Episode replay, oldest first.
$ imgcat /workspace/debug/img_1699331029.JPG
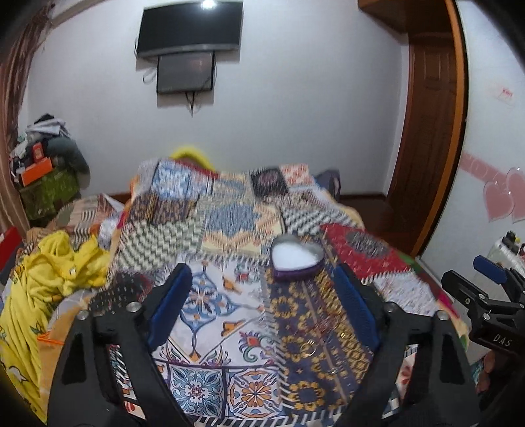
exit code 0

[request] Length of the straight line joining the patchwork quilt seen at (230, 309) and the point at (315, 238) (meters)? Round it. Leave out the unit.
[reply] 0.25
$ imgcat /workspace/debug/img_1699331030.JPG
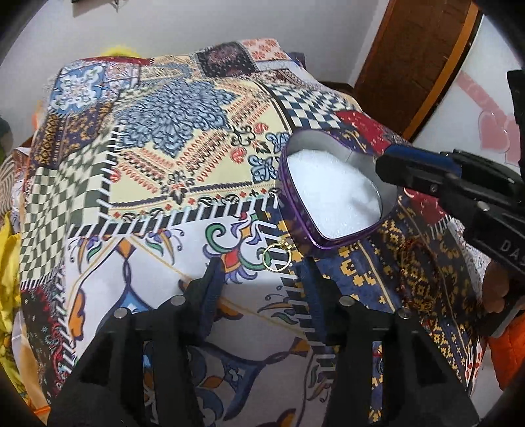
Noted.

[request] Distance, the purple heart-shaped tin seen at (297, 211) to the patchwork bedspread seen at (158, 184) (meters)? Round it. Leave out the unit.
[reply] 0.10
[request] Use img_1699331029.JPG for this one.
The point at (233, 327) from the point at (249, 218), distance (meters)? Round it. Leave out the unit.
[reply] 0.27
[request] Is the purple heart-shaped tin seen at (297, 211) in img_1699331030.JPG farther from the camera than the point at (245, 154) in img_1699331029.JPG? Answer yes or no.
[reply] No.
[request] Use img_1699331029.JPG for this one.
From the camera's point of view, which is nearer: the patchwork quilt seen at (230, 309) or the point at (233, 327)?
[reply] point at (233, 327)
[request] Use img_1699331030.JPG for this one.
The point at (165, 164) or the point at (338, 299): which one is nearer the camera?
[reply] point at (338, 299)
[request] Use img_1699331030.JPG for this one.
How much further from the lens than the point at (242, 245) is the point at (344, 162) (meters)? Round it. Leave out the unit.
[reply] 0.03
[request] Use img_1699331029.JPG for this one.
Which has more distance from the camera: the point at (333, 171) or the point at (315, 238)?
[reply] point at (333, 171)
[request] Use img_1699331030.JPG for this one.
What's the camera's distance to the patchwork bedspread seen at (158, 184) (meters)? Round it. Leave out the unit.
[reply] 0.14
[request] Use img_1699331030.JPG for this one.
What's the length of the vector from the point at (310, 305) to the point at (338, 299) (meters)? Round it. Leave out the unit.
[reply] 0.02
